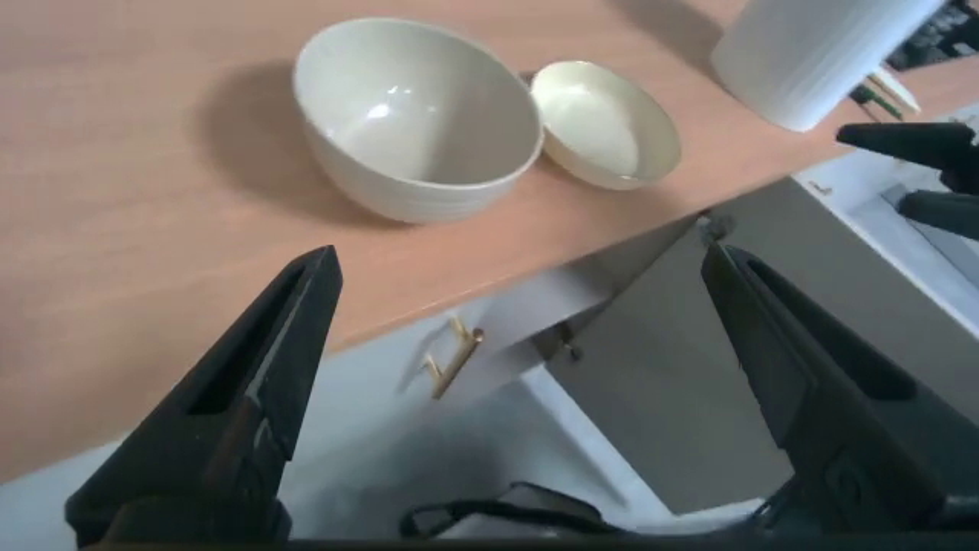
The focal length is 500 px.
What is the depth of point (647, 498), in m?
1.116
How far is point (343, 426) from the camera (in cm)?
52.8
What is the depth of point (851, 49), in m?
0.485
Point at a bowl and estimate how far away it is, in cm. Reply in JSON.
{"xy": [416, 114], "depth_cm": 34.9}
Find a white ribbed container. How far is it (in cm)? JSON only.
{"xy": [809, 55], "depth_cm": 49.9}
